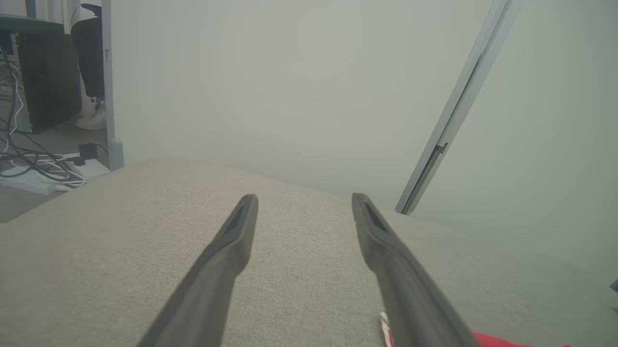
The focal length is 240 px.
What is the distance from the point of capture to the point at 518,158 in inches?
28.30

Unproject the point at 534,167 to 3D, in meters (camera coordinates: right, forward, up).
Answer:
(0.717, 0.723, 0.000)

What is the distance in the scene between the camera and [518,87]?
0.646 m

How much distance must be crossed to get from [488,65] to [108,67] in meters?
1.073

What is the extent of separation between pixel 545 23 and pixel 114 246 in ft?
3.294

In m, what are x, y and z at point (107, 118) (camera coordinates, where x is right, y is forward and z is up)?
(-0.635, 0.735, 0.158)

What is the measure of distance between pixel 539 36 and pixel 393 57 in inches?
15.34

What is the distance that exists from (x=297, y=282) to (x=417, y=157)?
618 millimetres

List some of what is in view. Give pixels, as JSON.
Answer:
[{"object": "garment", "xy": [504, 345]}]

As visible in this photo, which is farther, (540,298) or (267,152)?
(267,152)

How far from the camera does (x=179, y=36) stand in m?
0.628

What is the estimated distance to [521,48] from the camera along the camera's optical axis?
60.9 cm

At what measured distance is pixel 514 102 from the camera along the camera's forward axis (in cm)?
66.1

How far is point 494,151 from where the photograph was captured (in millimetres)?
719

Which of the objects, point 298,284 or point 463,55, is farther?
point 463,55

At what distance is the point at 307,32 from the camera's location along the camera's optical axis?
0.616 meters

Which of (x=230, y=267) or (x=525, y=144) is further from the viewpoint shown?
(x=525, y=144)

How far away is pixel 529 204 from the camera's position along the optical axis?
0.771 metres
